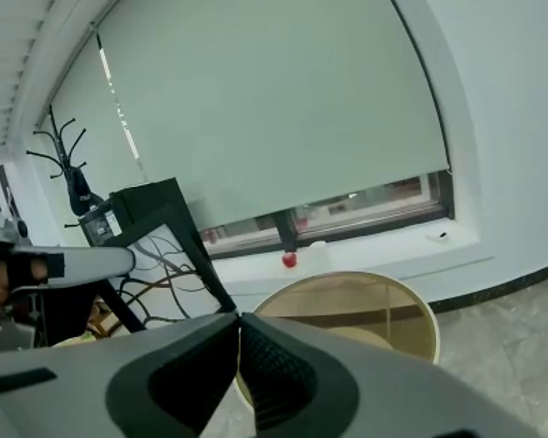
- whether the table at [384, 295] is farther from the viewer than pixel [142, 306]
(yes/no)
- yes
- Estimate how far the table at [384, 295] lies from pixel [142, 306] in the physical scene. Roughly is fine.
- approximately 31 inches
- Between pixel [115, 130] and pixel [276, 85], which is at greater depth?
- pixel [115, 130]
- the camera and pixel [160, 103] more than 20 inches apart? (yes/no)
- yes
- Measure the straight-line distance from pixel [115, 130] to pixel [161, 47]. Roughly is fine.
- approximately 28 inches
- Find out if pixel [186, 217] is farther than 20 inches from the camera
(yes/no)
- yes
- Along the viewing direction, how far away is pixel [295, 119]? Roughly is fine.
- approximately 36 inches
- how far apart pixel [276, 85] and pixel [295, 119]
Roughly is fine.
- approximately 7 inches
